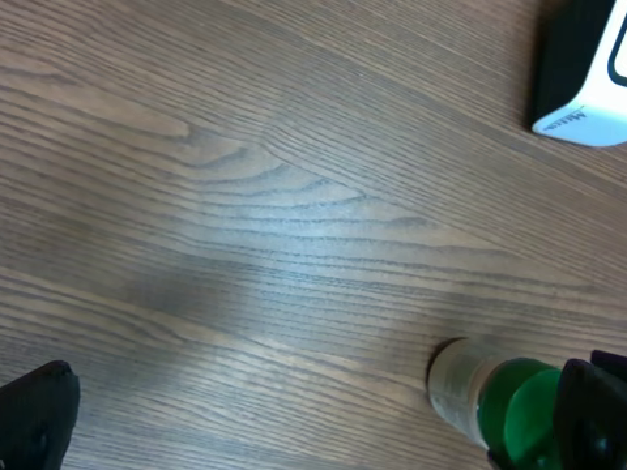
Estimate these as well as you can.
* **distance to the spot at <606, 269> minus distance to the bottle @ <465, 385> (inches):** 3.7
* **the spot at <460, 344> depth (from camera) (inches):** 12.9
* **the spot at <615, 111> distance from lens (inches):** 12.2
